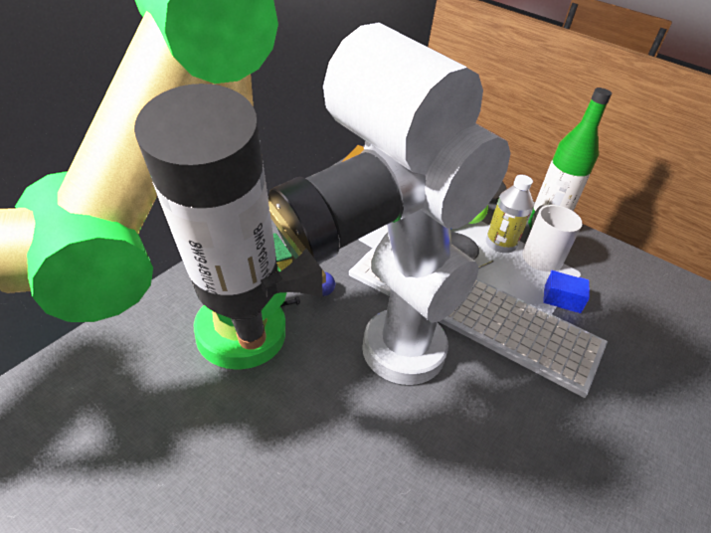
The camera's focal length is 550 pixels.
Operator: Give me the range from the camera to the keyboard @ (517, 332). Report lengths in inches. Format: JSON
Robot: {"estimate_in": 35.3}
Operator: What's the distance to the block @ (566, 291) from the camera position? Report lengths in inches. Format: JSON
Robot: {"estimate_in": 37.3}
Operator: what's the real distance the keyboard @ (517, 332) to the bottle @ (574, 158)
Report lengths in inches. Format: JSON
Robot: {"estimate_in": 14.0}
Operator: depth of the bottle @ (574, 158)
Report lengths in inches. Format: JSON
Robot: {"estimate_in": 39.6}
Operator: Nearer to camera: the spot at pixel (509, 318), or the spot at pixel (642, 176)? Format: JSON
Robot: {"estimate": "spot at pixel (509, 318)"}
